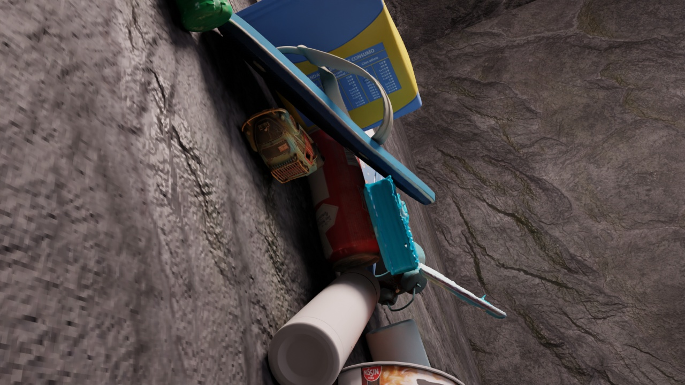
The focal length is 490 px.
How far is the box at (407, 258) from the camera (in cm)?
55.6
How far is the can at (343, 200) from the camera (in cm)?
57.4
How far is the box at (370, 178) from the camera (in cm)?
68.6
